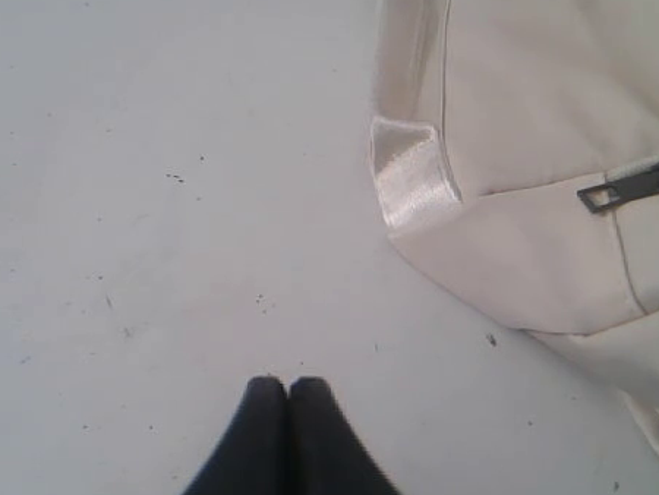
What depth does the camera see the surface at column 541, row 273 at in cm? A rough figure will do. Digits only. 24
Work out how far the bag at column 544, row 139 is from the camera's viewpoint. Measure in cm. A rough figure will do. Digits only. 25
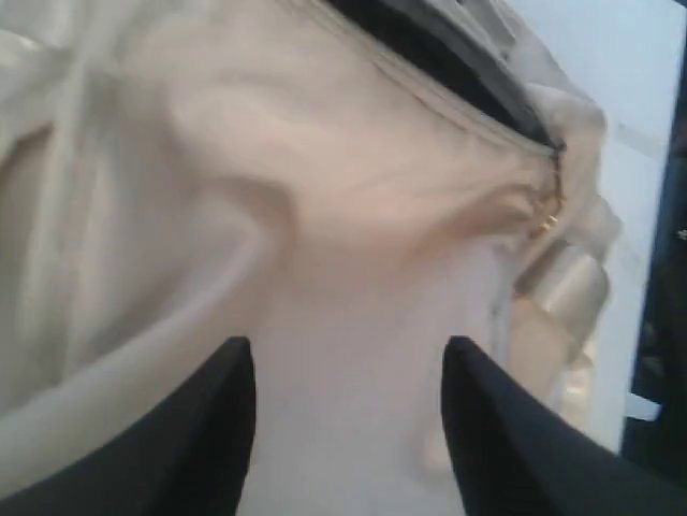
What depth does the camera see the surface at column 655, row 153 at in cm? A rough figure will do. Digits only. 50
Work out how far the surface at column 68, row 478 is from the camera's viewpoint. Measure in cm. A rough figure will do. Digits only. 7
